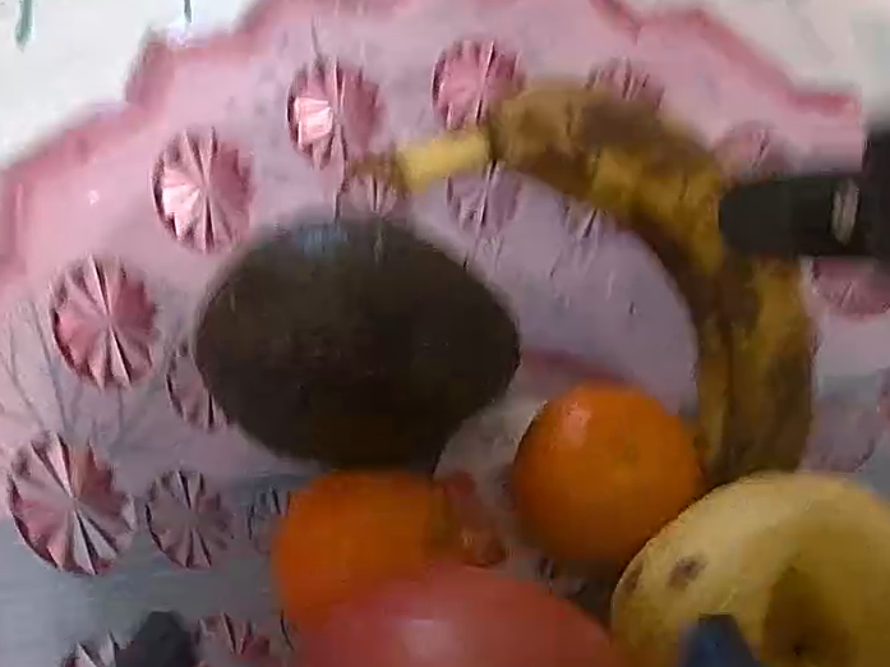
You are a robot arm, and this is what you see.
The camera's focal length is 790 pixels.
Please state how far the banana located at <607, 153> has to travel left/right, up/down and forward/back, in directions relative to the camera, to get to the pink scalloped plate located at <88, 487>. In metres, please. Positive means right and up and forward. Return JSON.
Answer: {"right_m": -0.118, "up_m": -0.083, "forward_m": -0.038}
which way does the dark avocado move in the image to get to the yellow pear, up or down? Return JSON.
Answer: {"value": "down"}
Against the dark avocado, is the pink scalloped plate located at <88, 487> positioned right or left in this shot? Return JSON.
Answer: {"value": "left"}
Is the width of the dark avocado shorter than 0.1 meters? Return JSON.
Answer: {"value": true}
